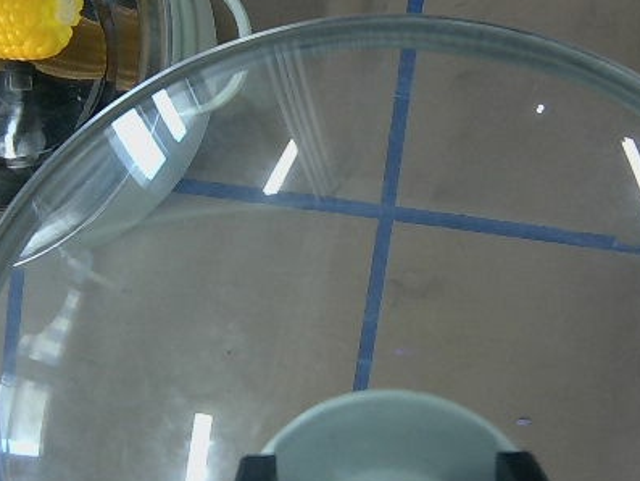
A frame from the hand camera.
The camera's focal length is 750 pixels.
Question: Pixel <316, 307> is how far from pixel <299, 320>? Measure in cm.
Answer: Approx. 1.8 cm

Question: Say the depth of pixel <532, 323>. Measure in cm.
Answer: Approx. 50.1 cm

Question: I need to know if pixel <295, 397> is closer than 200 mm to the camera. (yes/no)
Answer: No

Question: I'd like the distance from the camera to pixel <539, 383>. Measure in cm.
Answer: Approx. 50.7 cm

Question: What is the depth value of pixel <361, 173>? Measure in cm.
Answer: Approx. 47.8 cm

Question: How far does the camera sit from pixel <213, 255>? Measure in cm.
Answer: Approx. 44.4 cm

